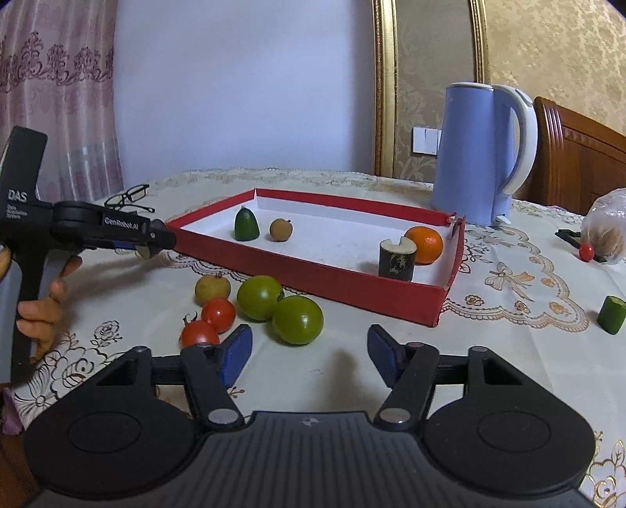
Depth of pixel (x=498, y=70) from the viewer?

72.7 cm

Pixel (x=304, y=98) and pixel (x=240, y=269): which of them is farther from the lens?

pixel (x=304, y=98)

Could you estimate how far pixel (x=324, y=179) is from the camera?

66.8 cm

Which has the larger distance to the camera, pixel (x=168, y=145) or pixel (x=267, y=290)?

pixel (x=168, y=145)

Tell me the distance from the viewpoint to pixel (x=340, y=93).

93.4 cm

Compute the norm of the vector from pixel (x=240, y=269) to pixel (x=304, y=98).

91.7 cm

I'd like to know the distance between pixel (x=267, y=290) and pixel (x=340, y=93).

96.9 cm

